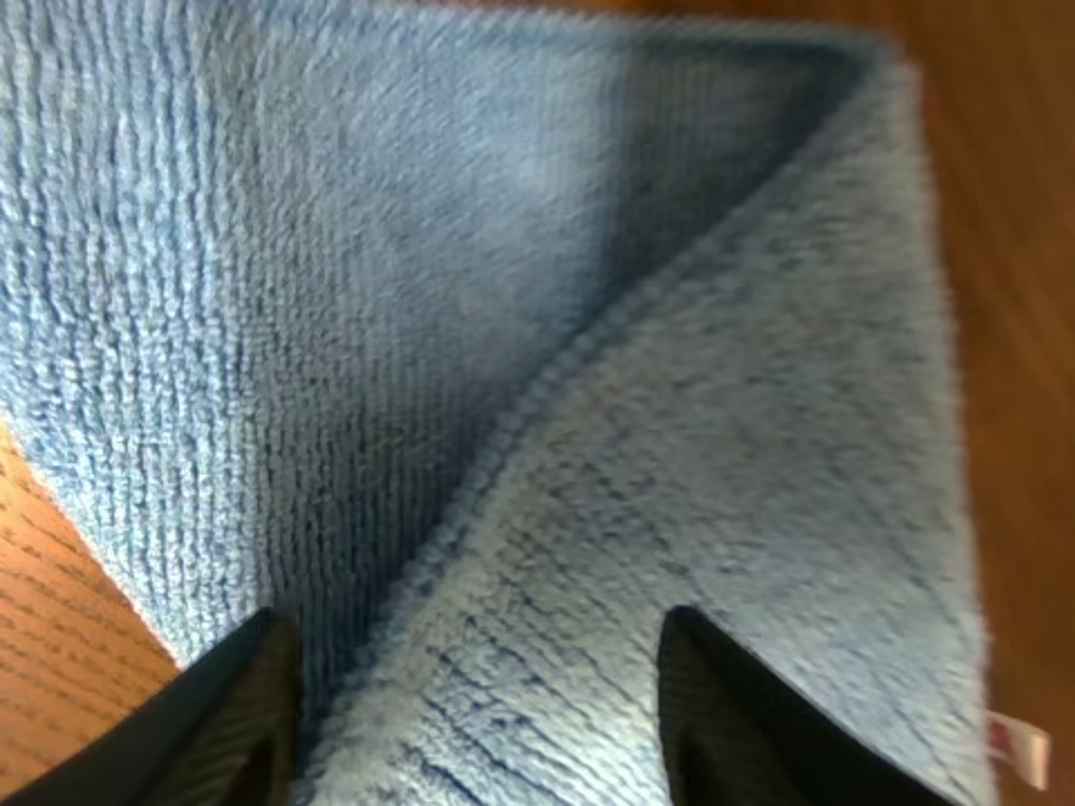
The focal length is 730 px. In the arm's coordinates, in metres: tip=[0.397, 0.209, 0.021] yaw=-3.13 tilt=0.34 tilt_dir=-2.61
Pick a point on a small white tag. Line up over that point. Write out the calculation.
Small white tag: at (1020, 742)
Going straight down, the gripper lands at: (426, 583)
Offset right in the image ≈ 0.152 m
Offset up in the image ≈ -0.071 m
Image right, in the arm's axes = (cos(yaw), sin(yaw)) = (cos(-3.13), sin(-3.13)) = (-1.000, -0.012)
Image up, in the arm's axes = (-sin(yaw), cos(yaw)) = (0.012, -1.000)
Move = offset right × image right + offset up × image up = 0.152 × (-1.000, -0.012) + (-0.071) × (0.012, -1.000) = (-0.153, 0.069) m
Goal = tip + move = (0.397, 0.209) + (-0.153, 0.069) = (0.244, 0.278) m
Distance to move = √((-0.153)² + 0.069²) = 0.168 m
Lined up before moving (within 0.02 m)? 0.168 ≥ 0.02, so no
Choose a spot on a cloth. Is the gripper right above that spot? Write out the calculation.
Cloth: at (433, 294)
Going straight down, the gripper lands at: (426, 583)
Offset right in the image ≈ 0.002 m
Offset up in the image ≈ 0.046 m
Image right, in the arm's axes = (cos(yaw), sin(yaw)) = (cos(-3.13), sin(-3.13)) = (-1.000, -0.012)
Image up, in the arm's axes = (-sin(yaw), cos(yaw)) = (0.012, -1.000)
Move = offset right × image right + offset up × image up = 0.002 × (-1.000, -0.012) + 0.046 × (0.012, -1.000) = (-0.001, -0.046) m
Goal = tip + move = (0.397, 0.209) + (-0.001, -0.046) = (0.396, 0.163) m
Distance to move = √((-0.001)² + (-0.046)²) = 0.046 m
Lined up (within 0.02 m)? 0.046 ≥ 0.02, so no
